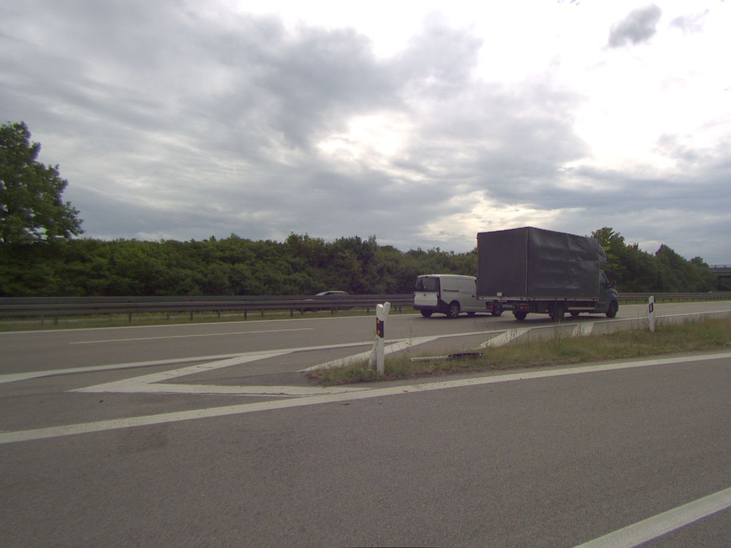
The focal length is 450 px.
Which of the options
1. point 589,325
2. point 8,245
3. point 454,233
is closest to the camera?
point 589,325

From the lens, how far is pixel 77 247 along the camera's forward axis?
3406 centimetres

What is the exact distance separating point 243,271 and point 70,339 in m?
26.5

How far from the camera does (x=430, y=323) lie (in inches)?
570

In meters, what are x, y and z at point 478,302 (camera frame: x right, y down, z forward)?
(3.94, 0.93, 15.44)

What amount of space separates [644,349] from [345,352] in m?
6.21

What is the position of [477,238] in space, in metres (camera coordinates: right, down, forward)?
(3.84, -1.18, 15.16)

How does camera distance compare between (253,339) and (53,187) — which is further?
(53,187)

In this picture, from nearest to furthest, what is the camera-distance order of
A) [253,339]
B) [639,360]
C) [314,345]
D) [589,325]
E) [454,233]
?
[639,360] → [314,345] → [253,339] → [589,325] → [454,233]

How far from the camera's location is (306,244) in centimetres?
4569

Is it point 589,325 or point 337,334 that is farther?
point 589,325

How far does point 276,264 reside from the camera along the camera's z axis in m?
40.5

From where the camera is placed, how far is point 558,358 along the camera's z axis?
25.8 ft

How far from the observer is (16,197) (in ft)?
98.4

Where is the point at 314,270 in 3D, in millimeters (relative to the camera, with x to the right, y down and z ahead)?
(-4683, -305, 42582)

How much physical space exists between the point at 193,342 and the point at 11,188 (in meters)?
29.2

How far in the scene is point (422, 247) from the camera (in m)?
75.9

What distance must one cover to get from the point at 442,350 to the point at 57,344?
26.2ft

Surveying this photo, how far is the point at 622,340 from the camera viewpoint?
9.88 m

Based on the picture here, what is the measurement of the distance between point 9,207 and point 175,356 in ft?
105

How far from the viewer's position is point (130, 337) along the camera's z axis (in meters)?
10.8

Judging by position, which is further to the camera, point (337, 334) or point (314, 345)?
point (337, 334)

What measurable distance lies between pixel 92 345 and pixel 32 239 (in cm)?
2892
